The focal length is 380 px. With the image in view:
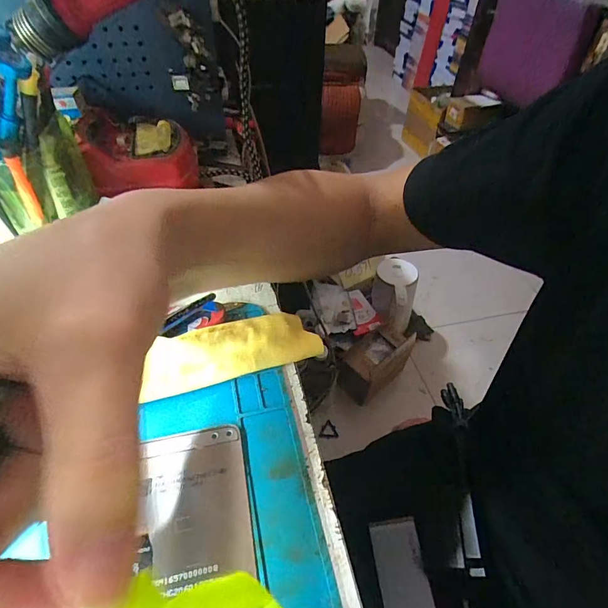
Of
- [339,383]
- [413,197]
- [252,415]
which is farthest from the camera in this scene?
[339,383]

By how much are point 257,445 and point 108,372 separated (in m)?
0.140

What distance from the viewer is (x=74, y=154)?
0.282m

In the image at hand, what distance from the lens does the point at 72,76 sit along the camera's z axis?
0.348 metres

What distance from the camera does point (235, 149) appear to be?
0.460m

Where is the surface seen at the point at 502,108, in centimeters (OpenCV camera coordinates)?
(96.0, -94.4, 184.5)

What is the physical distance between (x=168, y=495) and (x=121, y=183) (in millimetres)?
262

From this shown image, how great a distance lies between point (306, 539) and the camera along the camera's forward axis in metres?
0.190

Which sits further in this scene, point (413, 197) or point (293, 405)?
point (413, 197)

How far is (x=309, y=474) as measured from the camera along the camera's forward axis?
21.2cm

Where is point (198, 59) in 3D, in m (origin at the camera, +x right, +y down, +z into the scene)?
(-0.098, -0.227, 0.354)

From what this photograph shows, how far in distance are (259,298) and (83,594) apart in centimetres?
22.8

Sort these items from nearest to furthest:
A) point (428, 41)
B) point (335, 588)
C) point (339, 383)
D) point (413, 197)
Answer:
point (335, 588) → point (413, 197) → point (339, 383) → point (428, 41)

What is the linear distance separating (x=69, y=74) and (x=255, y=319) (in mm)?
291

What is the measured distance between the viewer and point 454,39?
2119 millimetres

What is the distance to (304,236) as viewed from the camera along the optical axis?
11.01 inches

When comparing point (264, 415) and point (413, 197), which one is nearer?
point (264, 415)

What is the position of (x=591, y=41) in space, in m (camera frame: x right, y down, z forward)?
(0.885, -0.808, 1.175)

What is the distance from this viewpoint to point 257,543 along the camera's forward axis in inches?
7.35

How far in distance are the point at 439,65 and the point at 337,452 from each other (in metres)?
2.341

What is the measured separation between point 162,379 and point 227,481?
7.3cm

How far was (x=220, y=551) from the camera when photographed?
18.5 cm
